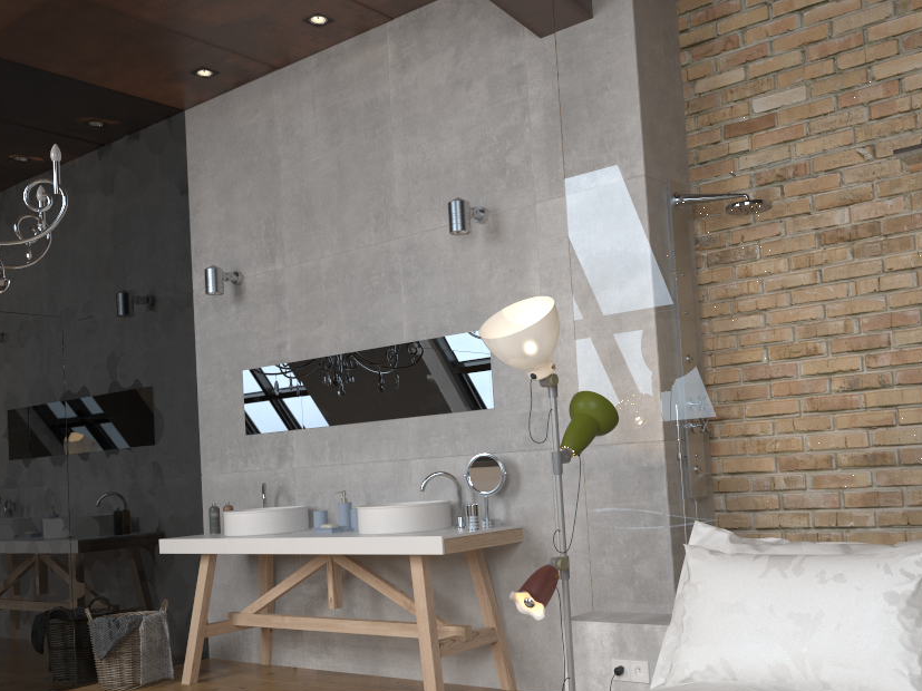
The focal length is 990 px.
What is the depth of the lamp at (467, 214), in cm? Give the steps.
Endpoints: (448, 216), (487, 216)
Actual size: about 18.1 cm
Size in the image = 487 - 448 = 39 px
Distance from the camera = focal length * actual size / size in the image = 990 * 18.1 / 39 = 459.5 cm
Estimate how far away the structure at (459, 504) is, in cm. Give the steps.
Endpoints: (420, 485), (463, 526)
Actual size: about 28.2 cm
Size in the image = sqrt((463 - 420)^2 + (526 - 485)^2) = 59 px
Distance from the camera = focal length * actual size / size in the image = 990 * 28.2 / 59 = 473.2 cm
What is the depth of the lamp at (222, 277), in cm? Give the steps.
Endpoints: (204, 280), (243, 280)
Actual size: about 22.4 cm
Size in the image = 243 - 204 = 39 px
Distance from the camera = focal length * actual size / size in the image = 990 * 22.4 / 39 = 568.6 cm
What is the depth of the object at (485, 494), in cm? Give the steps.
Endpoints: (470, 460), (493, 525)
Actual size: about 32.0 cm
Size in the image = sqrt((493 - 470)^2 + (525 - 460)^2) = 69 px
Distance from the camera = focal length * actual size / size in the image = 990 * 32.0 / 69 = 459.1 cm
